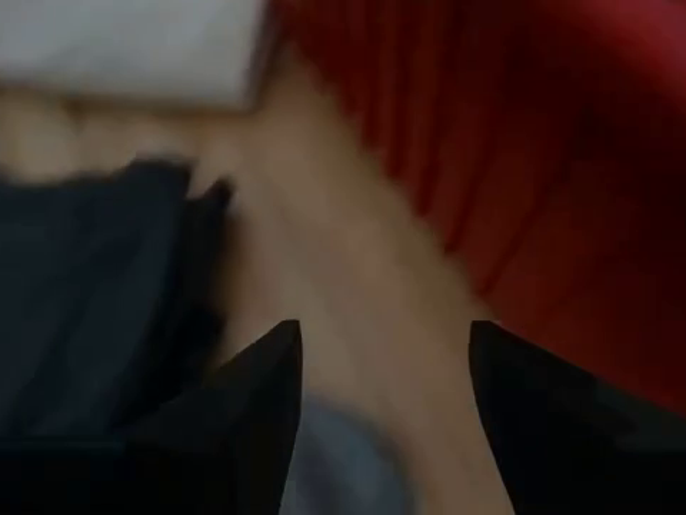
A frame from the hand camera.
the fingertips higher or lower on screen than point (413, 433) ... Higher
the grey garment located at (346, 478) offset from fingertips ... Left 0.010 metres, down 0.136 metres and forward 0.090 metres
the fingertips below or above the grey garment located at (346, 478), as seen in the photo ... Above
